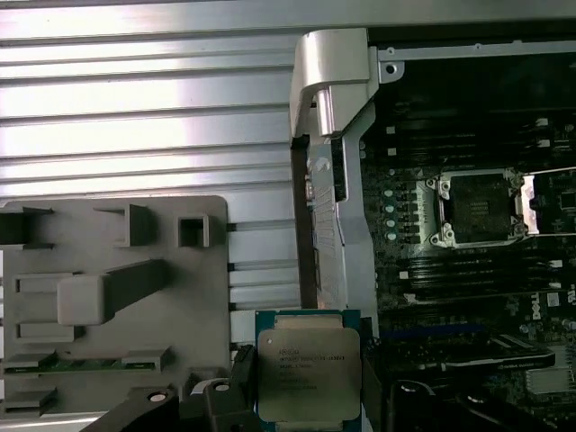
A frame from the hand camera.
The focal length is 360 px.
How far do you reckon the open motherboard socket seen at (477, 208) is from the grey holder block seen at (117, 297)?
12.7 inches

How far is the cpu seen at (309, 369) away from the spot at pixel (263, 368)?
0.8 inches

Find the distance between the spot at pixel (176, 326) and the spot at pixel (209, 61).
10.5 inches

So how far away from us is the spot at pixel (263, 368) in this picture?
5.8 inches

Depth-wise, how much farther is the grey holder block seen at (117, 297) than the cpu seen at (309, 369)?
3.3 inches

